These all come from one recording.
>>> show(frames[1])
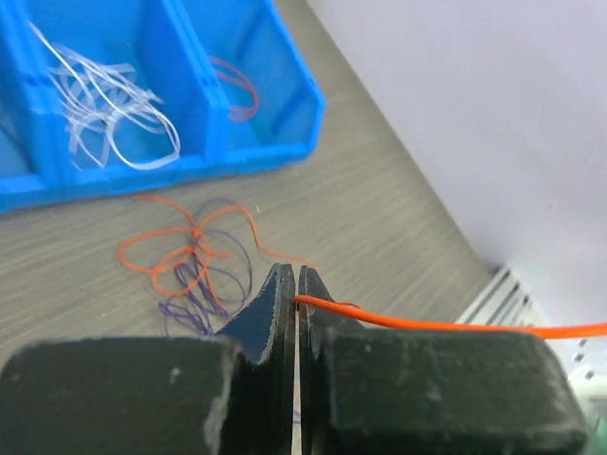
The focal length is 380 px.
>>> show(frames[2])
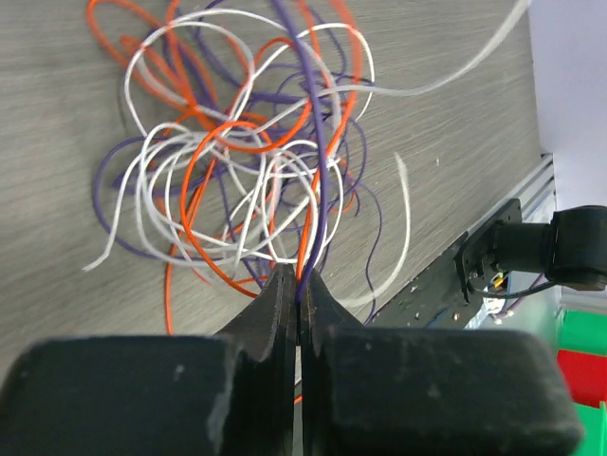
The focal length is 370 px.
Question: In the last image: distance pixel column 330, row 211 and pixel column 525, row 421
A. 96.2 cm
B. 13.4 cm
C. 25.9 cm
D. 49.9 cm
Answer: C.

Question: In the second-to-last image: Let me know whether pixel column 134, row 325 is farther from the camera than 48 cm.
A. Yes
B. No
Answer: B.

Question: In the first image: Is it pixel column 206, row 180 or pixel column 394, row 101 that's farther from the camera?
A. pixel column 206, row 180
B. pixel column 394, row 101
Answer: B.

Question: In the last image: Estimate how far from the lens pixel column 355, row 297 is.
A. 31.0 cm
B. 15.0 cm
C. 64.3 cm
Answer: A.

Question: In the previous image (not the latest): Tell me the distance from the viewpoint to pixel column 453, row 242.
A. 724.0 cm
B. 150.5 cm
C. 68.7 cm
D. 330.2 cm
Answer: C.

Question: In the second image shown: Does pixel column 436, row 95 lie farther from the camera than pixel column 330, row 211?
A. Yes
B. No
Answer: A.

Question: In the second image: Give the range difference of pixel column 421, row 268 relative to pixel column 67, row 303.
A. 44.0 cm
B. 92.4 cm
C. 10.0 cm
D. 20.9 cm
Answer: D.

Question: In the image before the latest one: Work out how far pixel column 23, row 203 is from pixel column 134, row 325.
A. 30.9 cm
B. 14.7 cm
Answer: B.

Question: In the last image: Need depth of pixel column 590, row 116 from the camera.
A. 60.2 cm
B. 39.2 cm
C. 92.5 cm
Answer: A.

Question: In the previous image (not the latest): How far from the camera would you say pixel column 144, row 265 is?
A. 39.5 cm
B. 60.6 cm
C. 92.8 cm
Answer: A.

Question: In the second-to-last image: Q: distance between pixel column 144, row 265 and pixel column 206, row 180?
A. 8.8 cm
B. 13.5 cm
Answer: B.

